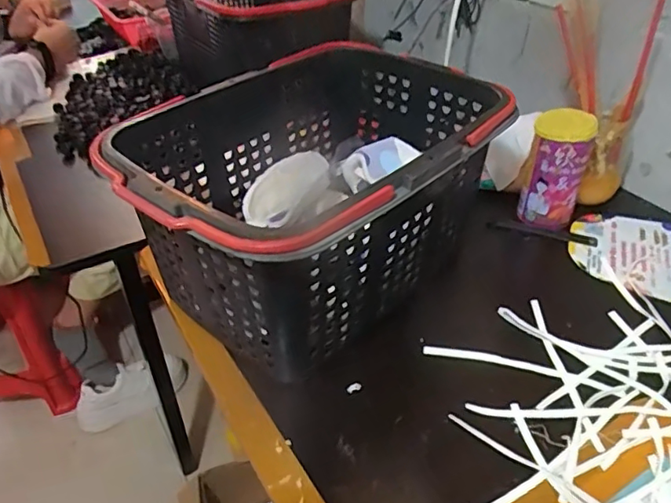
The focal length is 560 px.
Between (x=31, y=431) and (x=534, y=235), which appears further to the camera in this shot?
(x=31, y=431)

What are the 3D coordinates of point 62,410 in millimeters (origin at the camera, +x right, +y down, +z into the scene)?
(-648, 376, 1330)

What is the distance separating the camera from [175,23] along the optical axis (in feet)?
3.34

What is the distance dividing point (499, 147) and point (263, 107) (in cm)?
30.4

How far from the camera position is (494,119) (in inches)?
20.26

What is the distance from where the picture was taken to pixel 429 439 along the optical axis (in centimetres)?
45.1

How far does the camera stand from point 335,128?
69.6cm

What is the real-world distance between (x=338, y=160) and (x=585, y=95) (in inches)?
11.80

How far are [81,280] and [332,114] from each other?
2.805 ft

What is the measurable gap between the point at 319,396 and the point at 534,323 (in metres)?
0.22

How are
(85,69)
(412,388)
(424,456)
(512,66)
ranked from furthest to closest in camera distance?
(85,69) → (512,66) → (412,388) → (424,456)

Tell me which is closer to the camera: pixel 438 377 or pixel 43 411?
pixel 438 377

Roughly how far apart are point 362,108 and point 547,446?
0.43 metres

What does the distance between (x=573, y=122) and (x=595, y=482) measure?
0.38 m

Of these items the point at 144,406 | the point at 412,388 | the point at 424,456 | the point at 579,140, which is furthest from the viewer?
the point at 144,406

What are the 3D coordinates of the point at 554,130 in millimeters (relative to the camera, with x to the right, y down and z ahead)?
(244, -134, 622)

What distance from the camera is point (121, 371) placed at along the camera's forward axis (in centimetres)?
132.5

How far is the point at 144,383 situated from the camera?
1.33m

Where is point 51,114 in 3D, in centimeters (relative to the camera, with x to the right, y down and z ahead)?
(-48.8, -23.5, 96.5)

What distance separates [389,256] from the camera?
500mm

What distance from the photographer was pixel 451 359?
0.52 m

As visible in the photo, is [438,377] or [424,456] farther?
[438,377]

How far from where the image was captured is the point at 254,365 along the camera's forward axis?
505 millimetres
